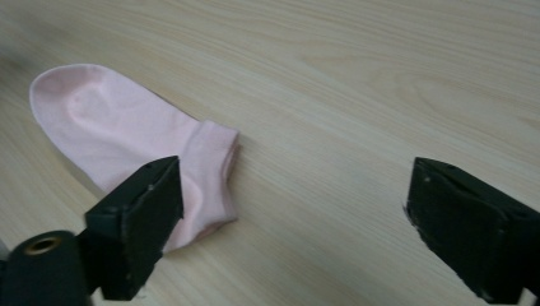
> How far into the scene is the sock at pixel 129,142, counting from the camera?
The depth is 0.207 m.
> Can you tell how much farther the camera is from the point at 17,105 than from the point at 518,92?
0.071 m.
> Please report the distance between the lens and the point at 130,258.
Its depth is about 0.063 m.
